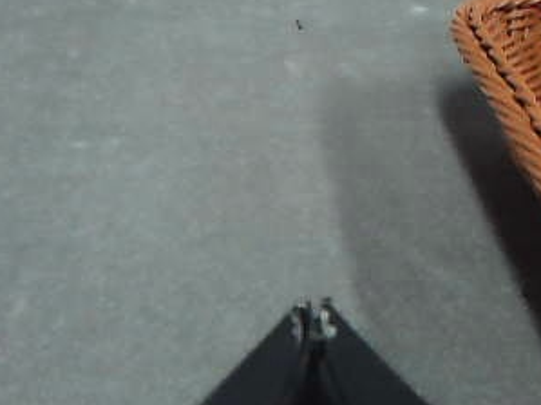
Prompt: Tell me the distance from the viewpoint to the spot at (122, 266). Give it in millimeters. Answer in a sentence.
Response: The depth of the spot at (122, 266) is 327 mm.

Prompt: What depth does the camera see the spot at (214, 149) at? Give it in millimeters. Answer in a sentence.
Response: Along the camera's viewing axis, the spot at (214, 149) is 394 mm out.

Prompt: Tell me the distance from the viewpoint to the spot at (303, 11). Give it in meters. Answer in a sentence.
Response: The z-distance from the camera to the spot at (303, 11) is 0.524 m.

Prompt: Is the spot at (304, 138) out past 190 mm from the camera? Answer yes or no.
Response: Yes

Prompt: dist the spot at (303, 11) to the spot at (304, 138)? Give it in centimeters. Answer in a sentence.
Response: The distance separating the spot at (303, 11) and the spot at (304, 138) is roughly 15.6 cm.

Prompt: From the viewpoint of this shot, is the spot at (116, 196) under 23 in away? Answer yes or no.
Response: Yes

